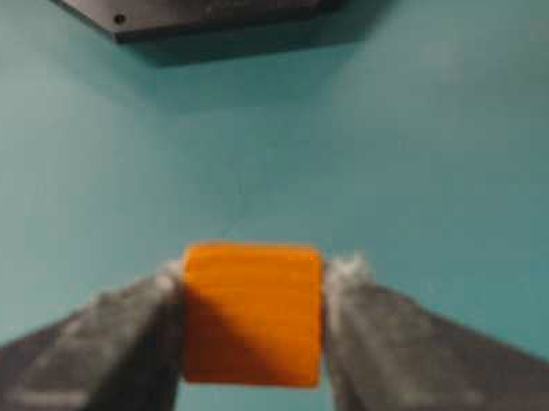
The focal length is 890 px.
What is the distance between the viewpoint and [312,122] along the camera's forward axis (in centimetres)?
33.6

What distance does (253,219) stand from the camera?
0.317m

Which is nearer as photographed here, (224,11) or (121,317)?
(121,317)

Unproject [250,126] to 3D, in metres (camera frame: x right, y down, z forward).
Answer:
(-0.009, -0.030, 0.337)

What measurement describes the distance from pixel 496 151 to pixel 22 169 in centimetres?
17.5

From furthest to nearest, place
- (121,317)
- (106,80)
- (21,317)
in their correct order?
(106,80)
(21,317)
(121,317)

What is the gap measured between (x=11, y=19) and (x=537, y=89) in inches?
8.33

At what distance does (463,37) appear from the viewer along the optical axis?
350mm

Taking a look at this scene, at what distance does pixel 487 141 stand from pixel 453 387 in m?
0.249

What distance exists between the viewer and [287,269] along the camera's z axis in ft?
0.476

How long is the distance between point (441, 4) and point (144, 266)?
6.20 inches

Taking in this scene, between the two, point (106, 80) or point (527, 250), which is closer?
point (527, 250)

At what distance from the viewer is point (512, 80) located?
0.339m

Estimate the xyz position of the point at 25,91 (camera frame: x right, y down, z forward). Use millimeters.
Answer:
(-98, -45, 352)

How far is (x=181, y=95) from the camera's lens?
1.136ft

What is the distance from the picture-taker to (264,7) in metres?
0.334

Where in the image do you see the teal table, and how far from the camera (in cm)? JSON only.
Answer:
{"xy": [541, 117], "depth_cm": 33.1}

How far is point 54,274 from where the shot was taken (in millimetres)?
311

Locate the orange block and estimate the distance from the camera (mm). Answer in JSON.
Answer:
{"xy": [254, 315], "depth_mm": 146}
